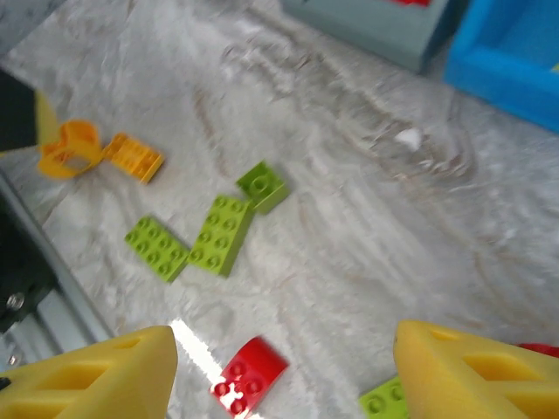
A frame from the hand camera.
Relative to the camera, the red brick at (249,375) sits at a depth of 23.3cm.
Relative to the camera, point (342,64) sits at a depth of 32.9cm.
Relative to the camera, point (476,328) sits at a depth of 22.6cm.
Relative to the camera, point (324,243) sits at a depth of 27.2cm.
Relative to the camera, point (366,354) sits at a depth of 23.6cm.
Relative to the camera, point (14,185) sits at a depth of 38.2cm.
